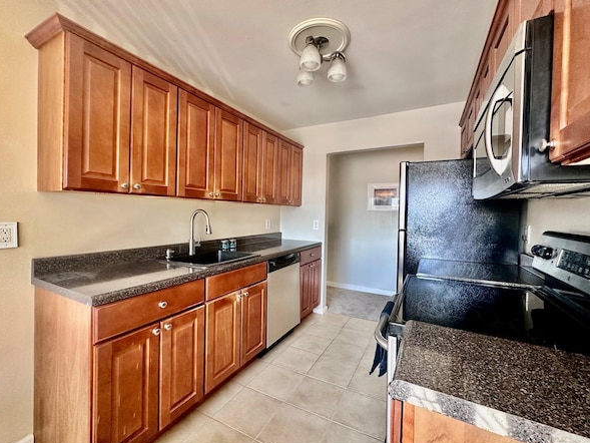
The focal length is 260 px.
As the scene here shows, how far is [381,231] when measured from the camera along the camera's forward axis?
4.08 meters

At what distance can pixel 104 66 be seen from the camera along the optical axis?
4.42ft

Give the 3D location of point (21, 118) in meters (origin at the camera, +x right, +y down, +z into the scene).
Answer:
(-1.40, -0.53, 1.33)

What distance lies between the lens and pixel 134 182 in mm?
1508

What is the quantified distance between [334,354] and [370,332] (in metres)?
0.63

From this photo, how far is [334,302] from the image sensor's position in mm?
3735

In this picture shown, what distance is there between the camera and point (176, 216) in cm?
218

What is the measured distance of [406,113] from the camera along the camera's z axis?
9.12 ft

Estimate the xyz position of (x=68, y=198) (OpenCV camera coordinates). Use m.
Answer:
(-1.32, -0.13, 1.52)

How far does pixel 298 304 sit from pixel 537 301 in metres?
1.98

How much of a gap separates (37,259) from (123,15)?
1.45 meters

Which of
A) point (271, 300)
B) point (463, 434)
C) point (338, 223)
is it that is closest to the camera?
point (463, 434)

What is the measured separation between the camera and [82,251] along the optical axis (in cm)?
158

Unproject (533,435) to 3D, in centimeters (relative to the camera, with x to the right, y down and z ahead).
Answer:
(38, 34, 43)

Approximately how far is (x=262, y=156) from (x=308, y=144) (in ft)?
3.17

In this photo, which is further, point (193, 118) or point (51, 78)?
point (193, 118)

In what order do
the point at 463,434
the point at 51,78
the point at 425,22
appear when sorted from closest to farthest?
the point at 463,434 < the point at 51,78 < the point at 425,22

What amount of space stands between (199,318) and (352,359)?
1.41m

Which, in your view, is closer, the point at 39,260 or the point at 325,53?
the point at 39,260

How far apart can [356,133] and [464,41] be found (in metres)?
1.45

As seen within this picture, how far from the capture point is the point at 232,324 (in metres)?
1.89

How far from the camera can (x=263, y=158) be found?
265cm
